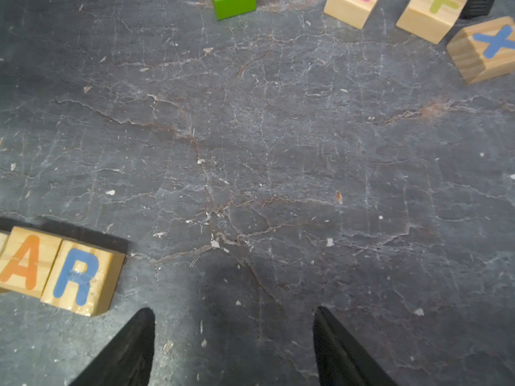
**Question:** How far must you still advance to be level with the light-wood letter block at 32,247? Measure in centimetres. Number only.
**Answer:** 3.8

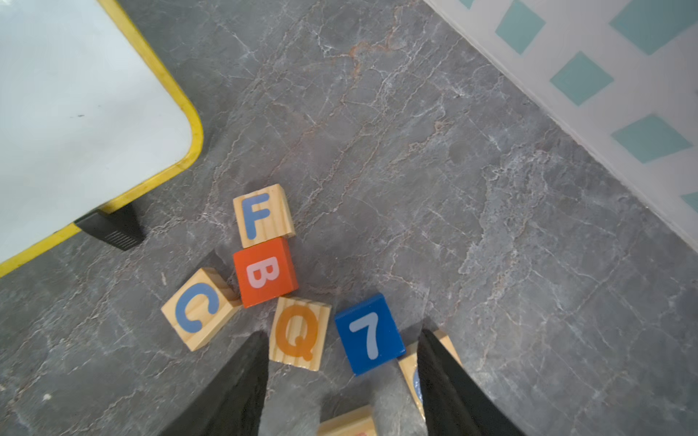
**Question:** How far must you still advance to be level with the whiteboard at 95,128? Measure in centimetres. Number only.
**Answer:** 6.3

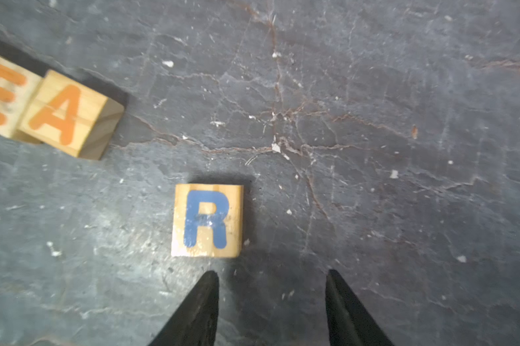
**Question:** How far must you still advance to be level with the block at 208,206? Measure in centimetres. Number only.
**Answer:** 1.8

